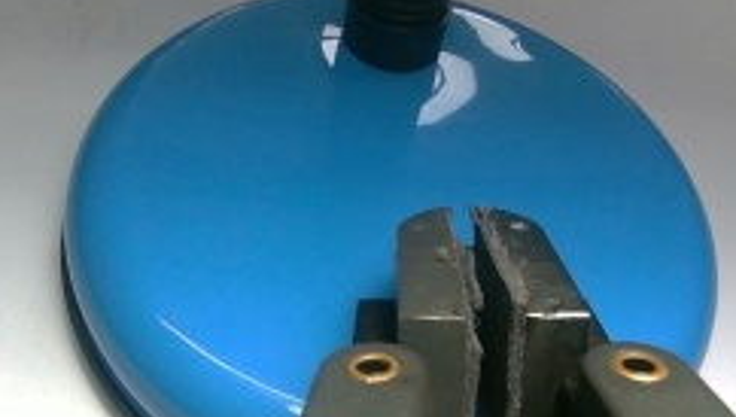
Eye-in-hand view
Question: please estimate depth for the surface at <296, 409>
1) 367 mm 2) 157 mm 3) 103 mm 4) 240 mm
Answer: 3)

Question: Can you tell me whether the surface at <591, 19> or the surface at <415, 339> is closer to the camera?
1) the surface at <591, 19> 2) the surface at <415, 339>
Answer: 2)

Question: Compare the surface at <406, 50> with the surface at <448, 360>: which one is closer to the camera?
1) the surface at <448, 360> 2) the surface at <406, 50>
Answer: 1)

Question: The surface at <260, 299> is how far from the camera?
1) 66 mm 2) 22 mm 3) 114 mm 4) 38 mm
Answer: 3)

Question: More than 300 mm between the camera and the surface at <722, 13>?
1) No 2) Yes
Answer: 1)

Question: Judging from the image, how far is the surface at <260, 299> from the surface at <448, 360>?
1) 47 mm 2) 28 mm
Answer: 1)

